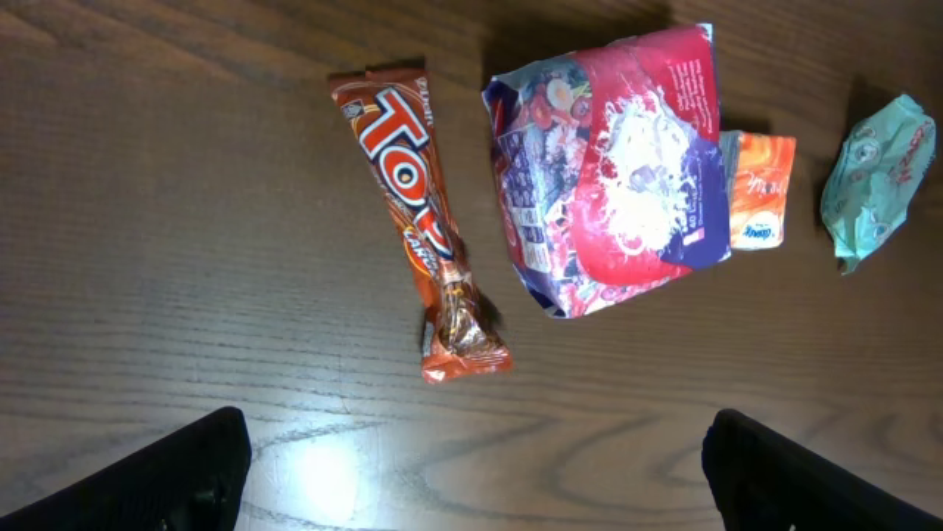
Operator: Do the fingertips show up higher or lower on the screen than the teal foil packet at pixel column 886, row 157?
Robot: lower
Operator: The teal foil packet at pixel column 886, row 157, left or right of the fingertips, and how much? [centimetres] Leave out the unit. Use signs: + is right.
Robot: 28.9
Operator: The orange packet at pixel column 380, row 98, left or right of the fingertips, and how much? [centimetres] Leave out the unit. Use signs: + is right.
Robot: -4.6
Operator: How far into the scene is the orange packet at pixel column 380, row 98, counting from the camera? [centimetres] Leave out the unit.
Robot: 23.4
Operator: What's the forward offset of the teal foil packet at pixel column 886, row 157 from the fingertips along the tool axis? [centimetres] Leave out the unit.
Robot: 26.3
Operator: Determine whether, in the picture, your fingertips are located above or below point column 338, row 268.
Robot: below
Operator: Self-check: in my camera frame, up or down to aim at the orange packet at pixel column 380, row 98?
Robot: up
